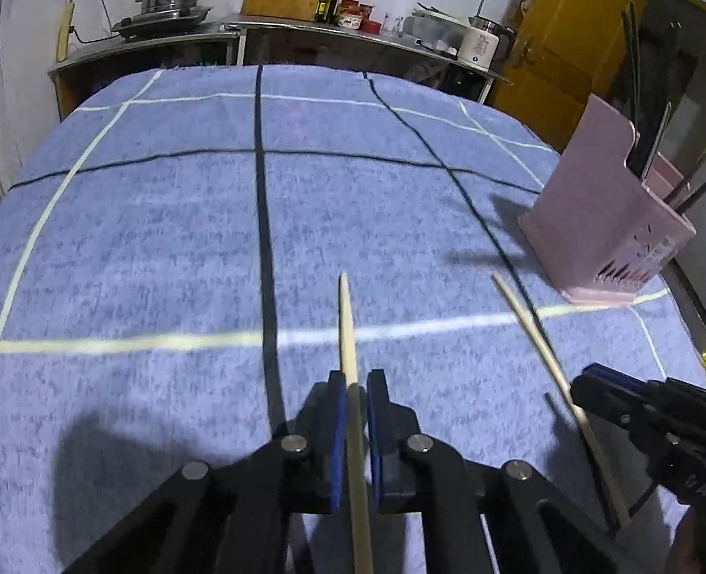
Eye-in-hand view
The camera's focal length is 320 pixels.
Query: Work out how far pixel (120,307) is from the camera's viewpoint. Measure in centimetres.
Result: 12.5 centimetres
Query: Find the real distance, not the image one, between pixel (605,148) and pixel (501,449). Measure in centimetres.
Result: 20.8 centimetres
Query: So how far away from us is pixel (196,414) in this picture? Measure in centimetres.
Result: 10.8 centimetres
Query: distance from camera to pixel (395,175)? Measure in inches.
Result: 9.8 inches
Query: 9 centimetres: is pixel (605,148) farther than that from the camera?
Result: Yes
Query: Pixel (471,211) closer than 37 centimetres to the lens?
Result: Yes
